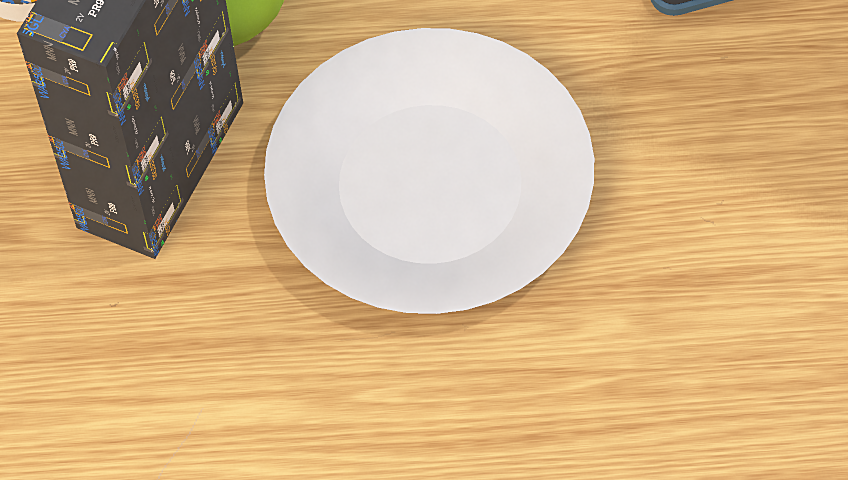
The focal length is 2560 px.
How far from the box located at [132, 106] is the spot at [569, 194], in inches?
8.2 inches
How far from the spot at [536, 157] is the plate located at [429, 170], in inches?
1.9 inches
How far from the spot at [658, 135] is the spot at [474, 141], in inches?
3.3 inches
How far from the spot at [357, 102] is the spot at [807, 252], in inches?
8.5 inches
